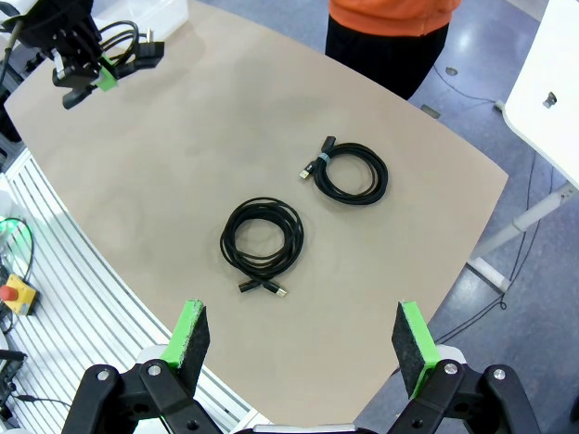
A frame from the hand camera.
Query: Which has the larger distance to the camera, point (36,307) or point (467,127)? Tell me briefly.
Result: It's point (467,127).
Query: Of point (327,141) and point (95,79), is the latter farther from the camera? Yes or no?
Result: no
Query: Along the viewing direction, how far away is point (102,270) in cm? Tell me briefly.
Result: I'd say 67.3 centimetres.
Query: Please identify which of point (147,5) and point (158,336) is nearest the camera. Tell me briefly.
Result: Point (158,336) is nearer the lens.
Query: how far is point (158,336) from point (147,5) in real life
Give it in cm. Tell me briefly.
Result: That's roughly 87.7 centimetres.
